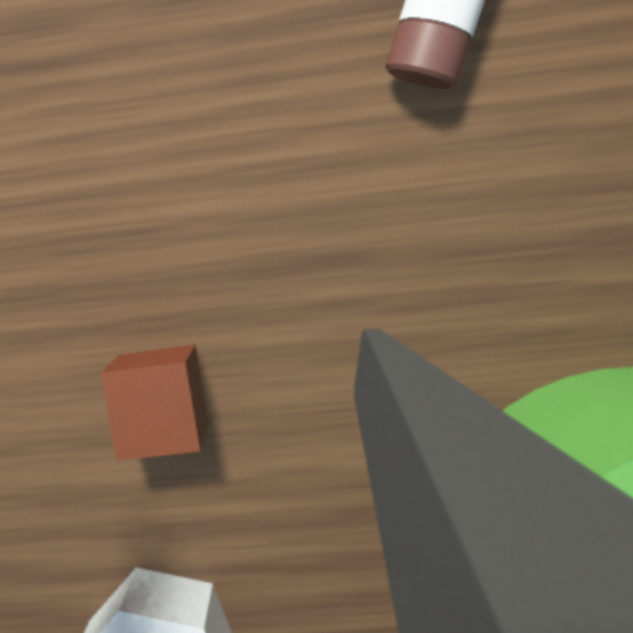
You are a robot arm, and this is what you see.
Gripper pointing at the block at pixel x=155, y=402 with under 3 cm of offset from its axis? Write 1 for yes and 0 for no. 0
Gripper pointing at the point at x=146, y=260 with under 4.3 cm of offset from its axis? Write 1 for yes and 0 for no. 1
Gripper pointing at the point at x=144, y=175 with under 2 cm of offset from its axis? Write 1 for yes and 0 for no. 1
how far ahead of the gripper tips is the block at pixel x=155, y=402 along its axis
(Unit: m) 0.040 m.
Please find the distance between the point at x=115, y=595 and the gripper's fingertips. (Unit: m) Roughly 0.114 m.
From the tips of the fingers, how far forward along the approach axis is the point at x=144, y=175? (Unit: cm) Approx. 8.1 cm.
